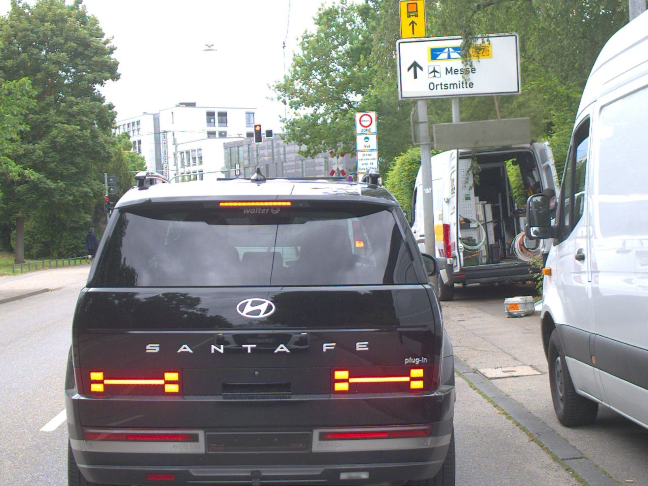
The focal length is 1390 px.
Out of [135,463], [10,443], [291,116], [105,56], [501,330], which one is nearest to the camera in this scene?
[135,463]

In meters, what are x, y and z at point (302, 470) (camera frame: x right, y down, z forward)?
(-0.09, 0.97, 6.00)

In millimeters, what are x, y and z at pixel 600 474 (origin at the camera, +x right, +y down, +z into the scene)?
(1622, 1347, 8165)

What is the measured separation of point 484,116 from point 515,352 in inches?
325

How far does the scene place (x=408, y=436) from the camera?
6016 mm

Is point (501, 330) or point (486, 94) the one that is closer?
point (501, 330)

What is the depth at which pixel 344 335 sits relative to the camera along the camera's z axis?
19.7 feet

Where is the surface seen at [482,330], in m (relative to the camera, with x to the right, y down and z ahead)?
(2.08, 1.14, 18.21)

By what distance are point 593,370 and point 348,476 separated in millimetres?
3170

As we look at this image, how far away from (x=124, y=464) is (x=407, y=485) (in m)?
1.23

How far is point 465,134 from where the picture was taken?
75.1 feet

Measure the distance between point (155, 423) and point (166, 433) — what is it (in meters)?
0.06

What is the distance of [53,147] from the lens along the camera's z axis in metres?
57.6

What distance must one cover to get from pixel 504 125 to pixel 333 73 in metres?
42.2

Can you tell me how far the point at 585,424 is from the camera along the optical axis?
947 cm

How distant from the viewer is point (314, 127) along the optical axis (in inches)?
2507

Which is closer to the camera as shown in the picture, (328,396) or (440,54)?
(328,396)

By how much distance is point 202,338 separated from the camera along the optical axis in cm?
593

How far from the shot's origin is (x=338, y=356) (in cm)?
597

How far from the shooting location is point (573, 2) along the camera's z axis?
19.4 meters

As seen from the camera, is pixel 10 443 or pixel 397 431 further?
pixel 10 443

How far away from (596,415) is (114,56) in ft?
170

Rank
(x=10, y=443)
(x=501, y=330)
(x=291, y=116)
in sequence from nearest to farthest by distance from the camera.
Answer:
(x=10, y=443)
(x=501, y=330)
(x=291, y=116)
